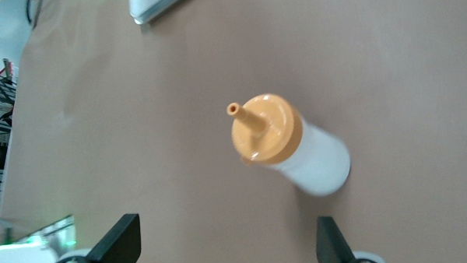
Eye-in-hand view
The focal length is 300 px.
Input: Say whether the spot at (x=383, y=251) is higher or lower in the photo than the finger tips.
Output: lower
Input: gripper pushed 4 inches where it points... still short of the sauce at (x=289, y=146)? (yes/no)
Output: no
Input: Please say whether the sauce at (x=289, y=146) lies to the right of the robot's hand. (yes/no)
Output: yes
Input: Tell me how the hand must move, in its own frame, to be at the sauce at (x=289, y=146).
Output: right by 1.6 inches, then up by 1.1 inches, then forward by 2.3 inches
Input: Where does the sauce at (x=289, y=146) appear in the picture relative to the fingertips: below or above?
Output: above
